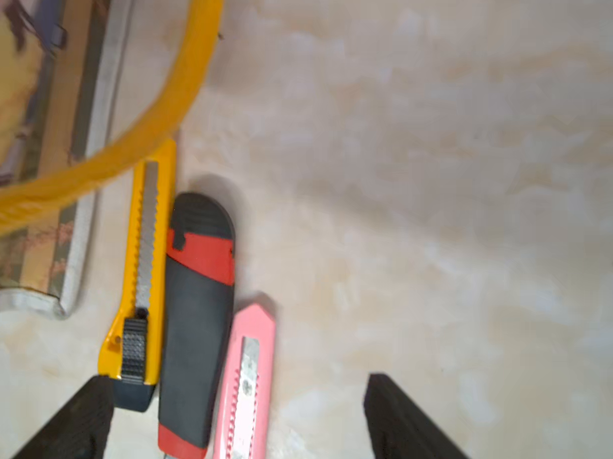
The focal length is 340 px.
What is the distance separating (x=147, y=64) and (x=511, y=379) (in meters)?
0.258

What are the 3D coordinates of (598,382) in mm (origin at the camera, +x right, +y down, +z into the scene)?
(136, 68, 199)

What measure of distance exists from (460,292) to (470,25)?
0.432 feet

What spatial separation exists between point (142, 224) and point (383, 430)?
6.10 inches

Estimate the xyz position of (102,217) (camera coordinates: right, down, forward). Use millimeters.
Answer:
(-129, -7, 190)

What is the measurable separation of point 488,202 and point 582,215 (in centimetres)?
4.2

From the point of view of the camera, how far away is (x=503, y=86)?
19.5 cm

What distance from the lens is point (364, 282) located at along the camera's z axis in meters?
0.194

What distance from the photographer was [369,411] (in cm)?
10.5

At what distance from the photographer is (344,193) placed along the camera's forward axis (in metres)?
0.193

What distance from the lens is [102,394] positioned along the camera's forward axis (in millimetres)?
83

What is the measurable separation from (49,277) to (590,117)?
0.312 metres

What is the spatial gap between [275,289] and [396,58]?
0.137m

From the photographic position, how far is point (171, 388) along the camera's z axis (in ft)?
0.589

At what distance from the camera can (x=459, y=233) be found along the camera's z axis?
0.195m

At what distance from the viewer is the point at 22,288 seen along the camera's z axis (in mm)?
186

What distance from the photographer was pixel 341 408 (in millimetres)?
196

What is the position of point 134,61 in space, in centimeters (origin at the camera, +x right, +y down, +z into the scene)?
(-10.7, -9.9, 18.8)
